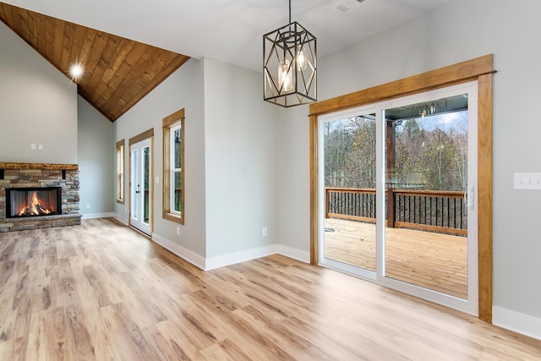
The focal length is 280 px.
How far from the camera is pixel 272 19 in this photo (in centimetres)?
274

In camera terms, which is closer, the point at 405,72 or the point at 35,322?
the point at 35,322

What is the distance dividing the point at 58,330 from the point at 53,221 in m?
5.67

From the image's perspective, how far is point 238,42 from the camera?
3.23 m

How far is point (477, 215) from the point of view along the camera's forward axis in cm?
234

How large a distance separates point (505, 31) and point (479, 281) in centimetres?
199

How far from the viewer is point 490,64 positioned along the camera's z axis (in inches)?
87.7

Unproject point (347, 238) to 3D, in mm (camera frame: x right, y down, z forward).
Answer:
(1047, 798, 3826)

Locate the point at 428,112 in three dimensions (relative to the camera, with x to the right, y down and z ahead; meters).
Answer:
(1.55, -0.67, 2.73)

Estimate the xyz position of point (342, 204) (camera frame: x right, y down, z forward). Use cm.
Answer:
(93, 30, 360)

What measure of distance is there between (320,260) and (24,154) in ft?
22.9

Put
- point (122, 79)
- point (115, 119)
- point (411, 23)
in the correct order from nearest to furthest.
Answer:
1. point (411, 23)
2. point (122, 79)
3. point (115, 119)

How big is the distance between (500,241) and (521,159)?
0.65 metres

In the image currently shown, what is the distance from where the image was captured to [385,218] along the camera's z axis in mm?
3051

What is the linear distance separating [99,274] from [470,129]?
13.9 feet

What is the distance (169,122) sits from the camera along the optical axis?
454 cm

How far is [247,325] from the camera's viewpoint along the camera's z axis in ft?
7.31

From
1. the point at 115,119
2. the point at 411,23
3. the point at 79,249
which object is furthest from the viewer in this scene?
the point at 115,119

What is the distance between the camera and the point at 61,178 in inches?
271

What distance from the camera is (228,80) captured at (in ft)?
12.5

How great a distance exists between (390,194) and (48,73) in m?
7.90

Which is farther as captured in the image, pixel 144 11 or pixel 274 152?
pixel 274 152

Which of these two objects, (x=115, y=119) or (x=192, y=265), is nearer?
(x=192, y=265)
